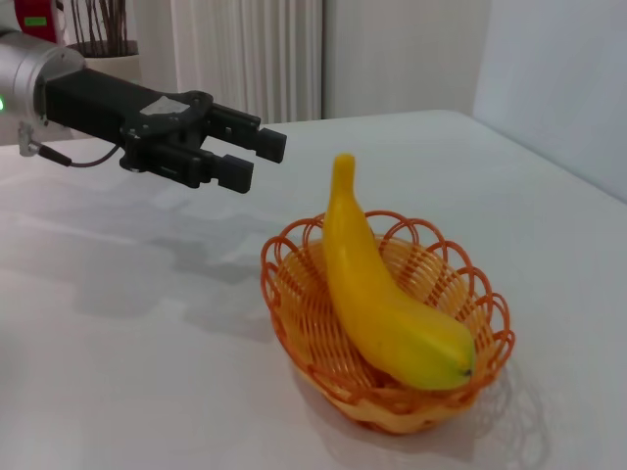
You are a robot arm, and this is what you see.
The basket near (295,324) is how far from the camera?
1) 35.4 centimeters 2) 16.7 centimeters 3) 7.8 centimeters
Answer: 1
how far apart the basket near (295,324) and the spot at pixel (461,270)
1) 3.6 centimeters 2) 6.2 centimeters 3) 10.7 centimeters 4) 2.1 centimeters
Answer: 3
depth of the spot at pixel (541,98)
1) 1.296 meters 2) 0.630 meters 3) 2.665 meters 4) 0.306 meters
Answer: 2
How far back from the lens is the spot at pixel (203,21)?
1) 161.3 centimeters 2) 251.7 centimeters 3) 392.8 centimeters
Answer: 1
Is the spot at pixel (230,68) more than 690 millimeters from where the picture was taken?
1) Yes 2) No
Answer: 1
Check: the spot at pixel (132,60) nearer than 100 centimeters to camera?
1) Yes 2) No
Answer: 2
